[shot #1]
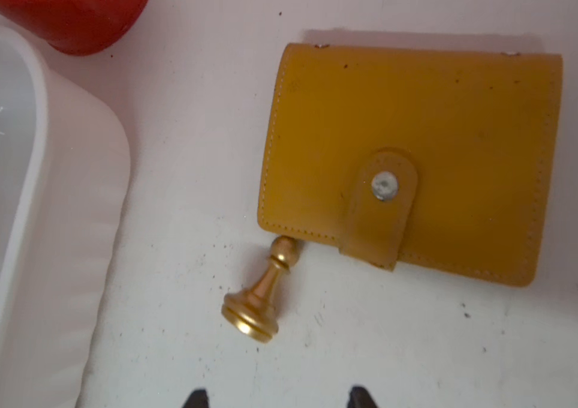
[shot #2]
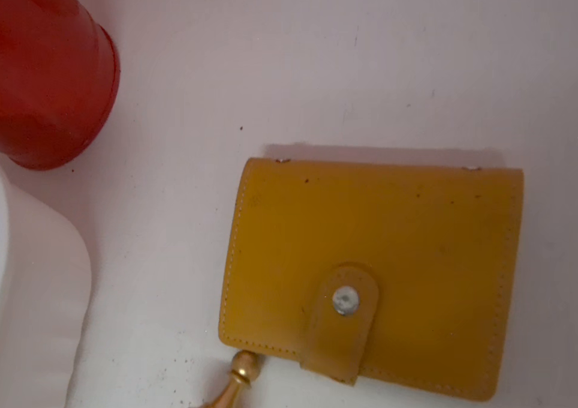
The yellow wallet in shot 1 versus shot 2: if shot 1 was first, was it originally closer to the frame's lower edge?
no

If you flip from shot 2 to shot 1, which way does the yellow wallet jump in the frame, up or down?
up

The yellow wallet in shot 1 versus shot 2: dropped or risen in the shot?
risen

